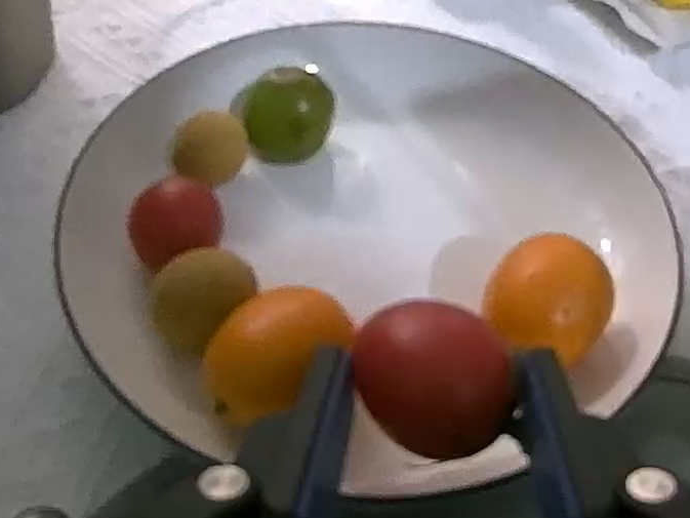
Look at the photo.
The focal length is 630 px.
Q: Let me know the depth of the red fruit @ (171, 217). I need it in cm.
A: 15.6 centimetres
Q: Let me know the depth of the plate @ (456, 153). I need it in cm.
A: 22.5 centimetres
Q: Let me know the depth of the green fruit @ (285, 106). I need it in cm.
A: 19.5 centimetres
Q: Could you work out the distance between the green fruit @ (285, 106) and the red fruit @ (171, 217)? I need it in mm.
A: 57 millimetres
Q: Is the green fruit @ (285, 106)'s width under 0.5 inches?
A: no
